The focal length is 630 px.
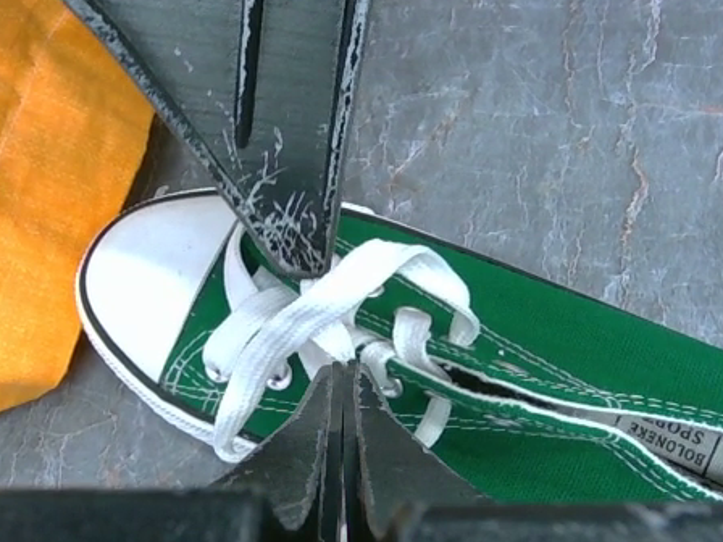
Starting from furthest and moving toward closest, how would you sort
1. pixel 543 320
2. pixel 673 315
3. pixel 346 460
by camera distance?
pixel 673 315 > pixel 543 320 > pixel 346 460

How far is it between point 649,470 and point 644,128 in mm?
144

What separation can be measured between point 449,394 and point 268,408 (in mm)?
61

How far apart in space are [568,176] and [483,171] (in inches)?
1.23

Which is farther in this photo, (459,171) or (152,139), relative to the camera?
(152,139)

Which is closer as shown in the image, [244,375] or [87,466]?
[244,375]

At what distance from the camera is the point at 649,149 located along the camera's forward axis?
234 mm

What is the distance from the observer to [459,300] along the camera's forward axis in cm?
15.0

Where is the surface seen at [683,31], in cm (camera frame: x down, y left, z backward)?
(-9.3, -12.5, -25.0)

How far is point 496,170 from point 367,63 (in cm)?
7.9

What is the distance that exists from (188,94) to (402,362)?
7.6 cm

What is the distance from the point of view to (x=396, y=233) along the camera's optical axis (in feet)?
0.687

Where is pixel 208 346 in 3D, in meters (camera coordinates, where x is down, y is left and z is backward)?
(0.022, 0.044, -0.182)

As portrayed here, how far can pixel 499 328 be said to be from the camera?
0.174m

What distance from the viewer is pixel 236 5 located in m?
0.127

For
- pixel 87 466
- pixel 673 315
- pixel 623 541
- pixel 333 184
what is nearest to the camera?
pixel 623 541

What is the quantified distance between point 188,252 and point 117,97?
0.257 feet

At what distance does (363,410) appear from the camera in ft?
0.362

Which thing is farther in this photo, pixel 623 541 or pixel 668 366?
pixel 668 366

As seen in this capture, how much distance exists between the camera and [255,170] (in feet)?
0.459

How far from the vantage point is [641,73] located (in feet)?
0.810

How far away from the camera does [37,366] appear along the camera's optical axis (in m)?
0.219

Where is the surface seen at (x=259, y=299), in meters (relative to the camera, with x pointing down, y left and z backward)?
(0.009, 0.030, -0.187)
